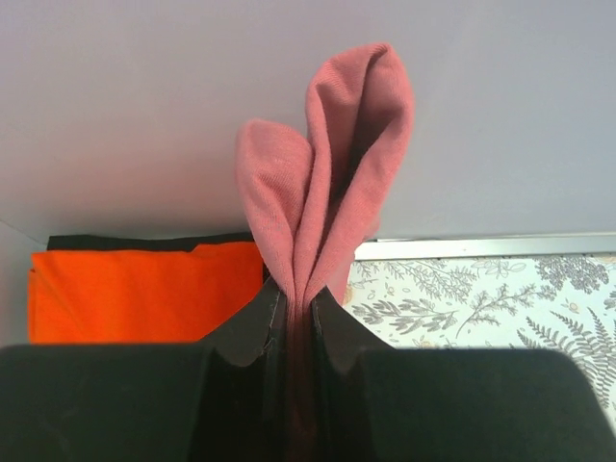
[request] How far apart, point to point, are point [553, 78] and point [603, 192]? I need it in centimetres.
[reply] approx. 19.9 cm
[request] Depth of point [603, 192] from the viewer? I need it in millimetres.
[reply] approx. 359 mm
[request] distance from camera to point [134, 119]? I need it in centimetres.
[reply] approx. 24.7 cm
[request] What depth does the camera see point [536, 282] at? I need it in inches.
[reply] approx. 16.4 in
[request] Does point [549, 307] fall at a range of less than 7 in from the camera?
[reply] no
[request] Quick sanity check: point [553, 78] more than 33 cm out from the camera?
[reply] no
